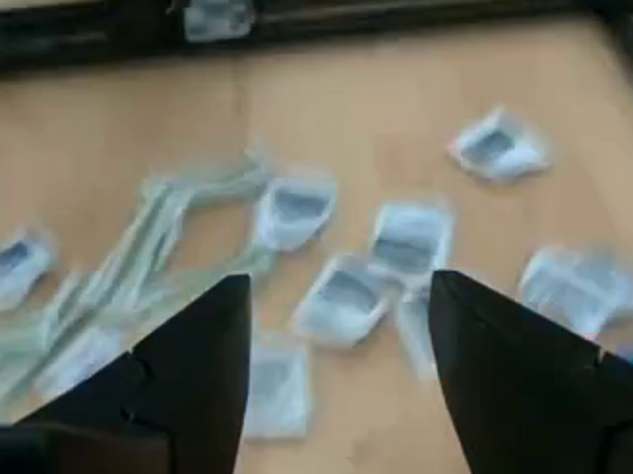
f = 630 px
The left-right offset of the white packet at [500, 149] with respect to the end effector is 13.7 cm right.
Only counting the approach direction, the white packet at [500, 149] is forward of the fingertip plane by 30.3 cm.
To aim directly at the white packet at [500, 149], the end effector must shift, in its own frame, down.
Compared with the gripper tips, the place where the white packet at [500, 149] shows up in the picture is higher.
